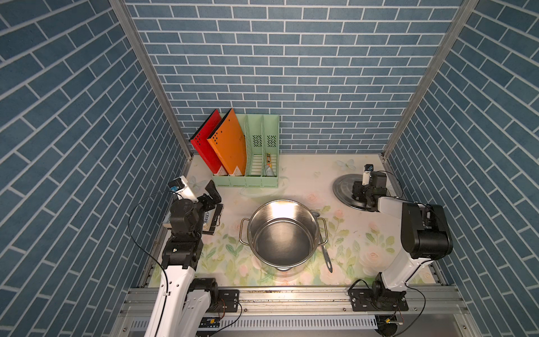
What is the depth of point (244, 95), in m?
0.98
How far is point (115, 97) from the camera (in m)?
0.70
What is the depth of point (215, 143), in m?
0.88
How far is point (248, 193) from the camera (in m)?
1.06
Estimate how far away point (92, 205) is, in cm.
61.4
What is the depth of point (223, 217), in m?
0.98
